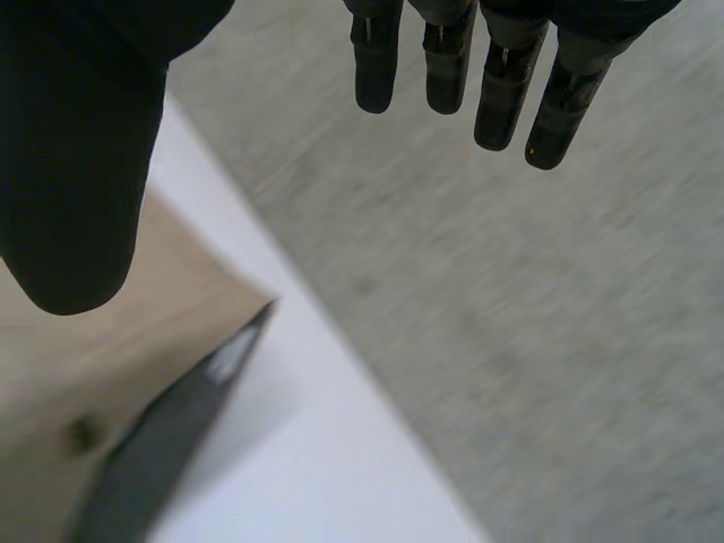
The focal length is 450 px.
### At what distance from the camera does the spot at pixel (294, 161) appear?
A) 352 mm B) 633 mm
B

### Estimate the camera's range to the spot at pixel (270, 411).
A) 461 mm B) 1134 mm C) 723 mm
A

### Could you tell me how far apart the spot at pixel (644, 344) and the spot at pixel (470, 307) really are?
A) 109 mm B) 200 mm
B

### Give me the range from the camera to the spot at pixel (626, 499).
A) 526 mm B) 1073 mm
A

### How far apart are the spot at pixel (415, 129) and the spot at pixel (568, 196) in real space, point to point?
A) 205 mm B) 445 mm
A

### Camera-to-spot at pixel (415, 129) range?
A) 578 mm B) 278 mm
A

